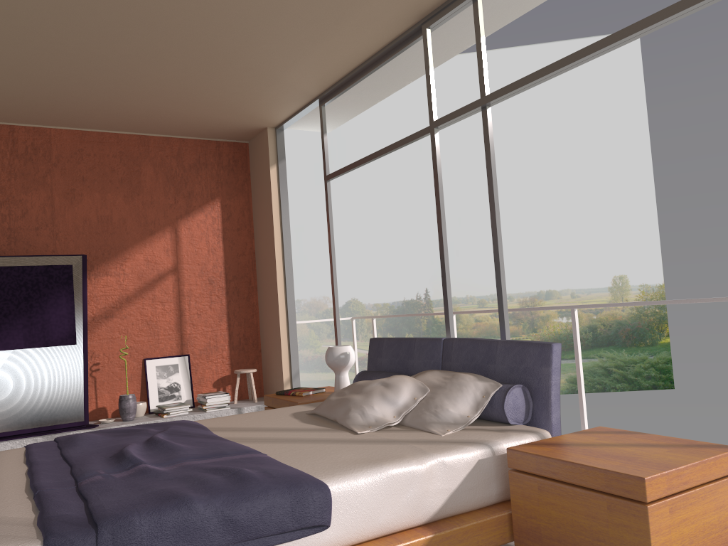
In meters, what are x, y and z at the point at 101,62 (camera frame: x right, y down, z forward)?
(-1.99, -1.59, 4.77)

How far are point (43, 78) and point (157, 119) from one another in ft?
4.28

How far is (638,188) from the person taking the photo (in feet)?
72.9

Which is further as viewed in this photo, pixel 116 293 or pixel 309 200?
pixel 309 200

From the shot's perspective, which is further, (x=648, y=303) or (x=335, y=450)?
(x=648, y=303)

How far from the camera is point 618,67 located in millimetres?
22503

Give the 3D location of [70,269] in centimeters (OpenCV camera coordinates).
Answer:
(-269, -3, 577)

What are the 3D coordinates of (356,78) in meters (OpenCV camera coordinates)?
(-0.06, -1.64, 5.33)

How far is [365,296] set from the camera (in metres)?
23.6

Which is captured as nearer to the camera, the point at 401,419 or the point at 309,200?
the point at 401,419

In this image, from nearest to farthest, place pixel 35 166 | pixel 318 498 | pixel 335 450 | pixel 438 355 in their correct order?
pixel 318 498 → pixel 335 450 → pixel 438 355 → pixel 35 166

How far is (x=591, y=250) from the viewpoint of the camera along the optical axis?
22.4 meters

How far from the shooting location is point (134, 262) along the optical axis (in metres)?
6.44

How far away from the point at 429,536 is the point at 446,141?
22.0m

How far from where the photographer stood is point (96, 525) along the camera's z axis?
1.88 metres

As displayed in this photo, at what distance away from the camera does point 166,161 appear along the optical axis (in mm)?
6692

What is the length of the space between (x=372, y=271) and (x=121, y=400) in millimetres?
17902

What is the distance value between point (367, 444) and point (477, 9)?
2.81 m

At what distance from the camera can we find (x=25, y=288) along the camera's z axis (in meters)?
5.57

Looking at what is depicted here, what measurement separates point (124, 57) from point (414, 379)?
3302 mm

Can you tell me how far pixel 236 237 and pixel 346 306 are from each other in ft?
54.9

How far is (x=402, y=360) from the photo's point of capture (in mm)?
4001

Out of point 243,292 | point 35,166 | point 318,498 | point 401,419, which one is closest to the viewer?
point 318,498
